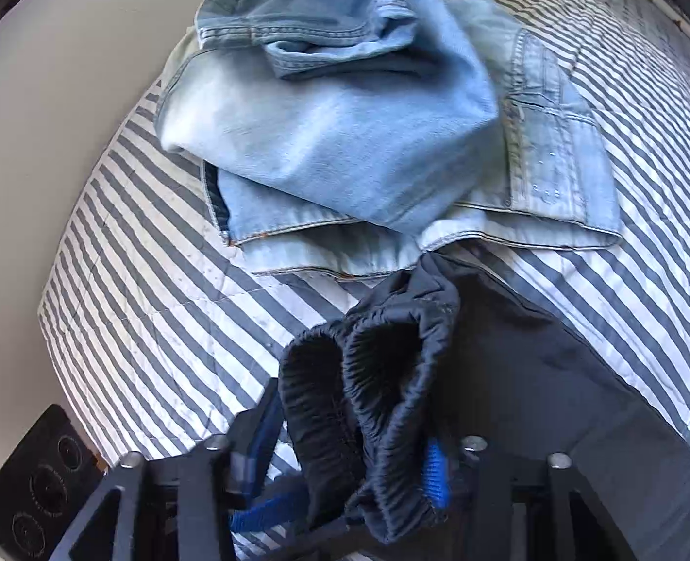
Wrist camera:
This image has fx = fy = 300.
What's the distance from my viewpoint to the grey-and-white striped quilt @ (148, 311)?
Looks like 0.223 metres.

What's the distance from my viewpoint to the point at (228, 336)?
Looks like 0.203 metres.

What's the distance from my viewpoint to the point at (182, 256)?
Looks like 0.220 metres.

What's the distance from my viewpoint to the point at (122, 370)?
Looks like 0.225 metres.

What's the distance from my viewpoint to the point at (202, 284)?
Looks like 0.213 metres.

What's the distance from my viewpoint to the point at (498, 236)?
Looks like 0.158 metres.

